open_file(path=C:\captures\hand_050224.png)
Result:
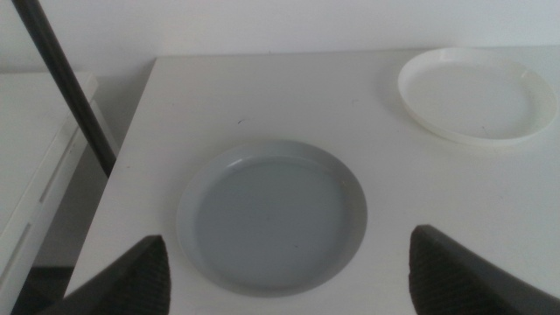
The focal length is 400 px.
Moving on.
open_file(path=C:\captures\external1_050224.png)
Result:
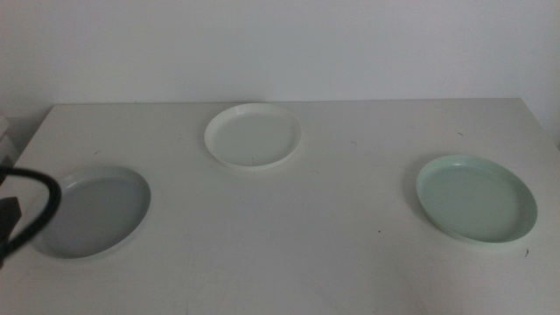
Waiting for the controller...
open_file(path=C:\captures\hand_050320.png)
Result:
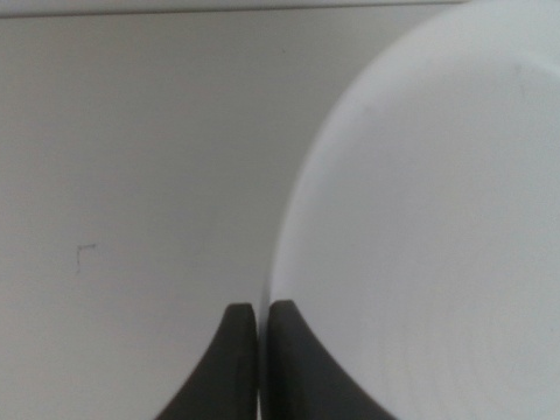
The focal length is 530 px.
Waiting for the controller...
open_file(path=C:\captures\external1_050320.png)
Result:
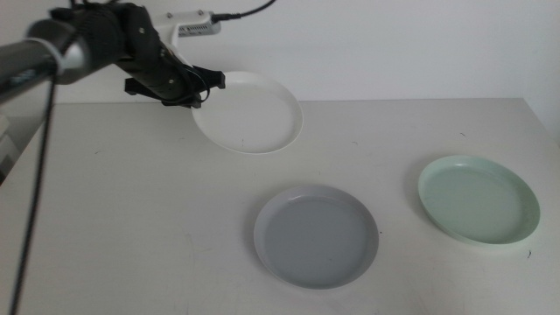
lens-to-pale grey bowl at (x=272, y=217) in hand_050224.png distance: 411 millimetres
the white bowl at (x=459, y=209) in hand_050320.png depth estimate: 150 millimetres
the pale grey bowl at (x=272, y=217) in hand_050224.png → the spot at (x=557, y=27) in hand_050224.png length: 511 millimetres
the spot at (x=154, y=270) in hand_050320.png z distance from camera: 237 millimetres
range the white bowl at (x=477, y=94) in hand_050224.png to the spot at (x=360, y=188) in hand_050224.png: 244 millimetres
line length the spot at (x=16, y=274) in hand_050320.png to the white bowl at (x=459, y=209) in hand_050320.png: 182 millimetres
